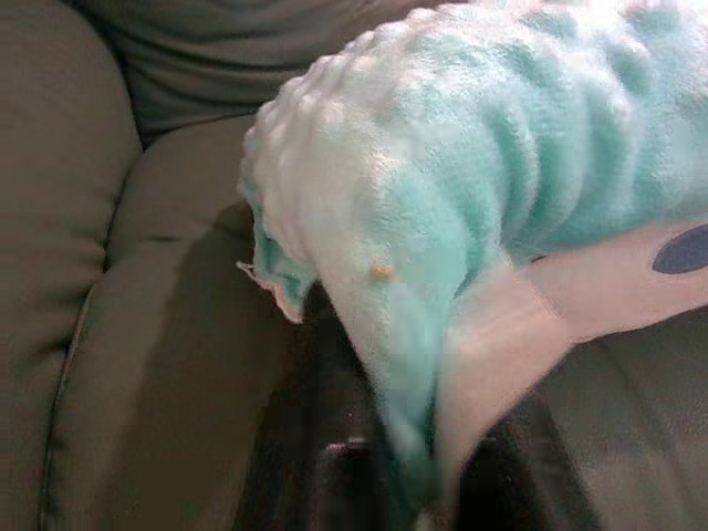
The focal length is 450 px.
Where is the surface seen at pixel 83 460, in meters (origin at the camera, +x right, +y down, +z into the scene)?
(-0.102, 0.073, 0.159)

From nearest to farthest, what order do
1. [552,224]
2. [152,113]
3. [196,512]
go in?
1. [552,224]
2. [196,512]
3. [152,113]

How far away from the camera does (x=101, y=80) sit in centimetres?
42.7

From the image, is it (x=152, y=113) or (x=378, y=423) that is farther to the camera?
(x=152, y=113)

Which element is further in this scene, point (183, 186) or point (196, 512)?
point (183, 186)

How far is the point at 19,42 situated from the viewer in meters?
0.353

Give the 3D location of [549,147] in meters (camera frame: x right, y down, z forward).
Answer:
(0.034, -0.021, 0.081)

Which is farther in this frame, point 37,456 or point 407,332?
point 37,456

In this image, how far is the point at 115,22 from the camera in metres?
0.469

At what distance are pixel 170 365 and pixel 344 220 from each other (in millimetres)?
144

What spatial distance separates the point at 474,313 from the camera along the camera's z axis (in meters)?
0.066

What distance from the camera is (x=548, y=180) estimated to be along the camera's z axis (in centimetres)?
8.3

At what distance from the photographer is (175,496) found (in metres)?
0.149

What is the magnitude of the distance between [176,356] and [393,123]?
0.152 meters

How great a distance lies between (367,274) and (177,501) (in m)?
0.133

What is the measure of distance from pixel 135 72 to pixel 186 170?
0.188m

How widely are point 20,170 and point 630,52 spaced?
0.962 ft

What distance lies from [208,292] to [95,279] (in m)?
0.096

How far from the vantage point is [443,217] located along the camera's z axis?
6.8cm

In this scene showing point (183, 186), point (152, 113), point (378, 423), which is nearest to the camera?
point (378, 423)

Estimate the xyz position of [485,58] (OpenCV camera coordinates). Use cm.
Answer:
(2.3, -3.9, 8.3)

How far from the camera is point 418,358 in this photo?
0.061 metres

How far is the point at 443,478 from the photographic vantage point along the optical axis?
0.061 meters
